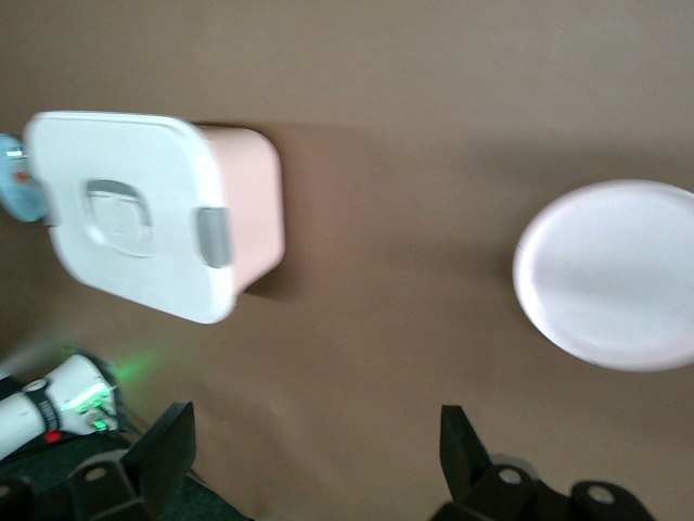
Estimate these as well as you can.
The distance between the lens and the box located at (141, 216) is 0.48 m.
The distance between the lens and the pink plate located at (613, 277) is 0.40 m.
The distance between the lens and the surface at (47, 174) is 0.55 m.
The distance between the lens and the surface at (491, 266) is 0.46 m.
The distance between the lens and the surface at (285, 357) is 0.68 m.
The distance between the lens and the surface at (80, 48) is 0.67 m.
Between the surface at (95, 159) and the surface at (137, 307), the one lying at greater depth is the surface at (137, 307).
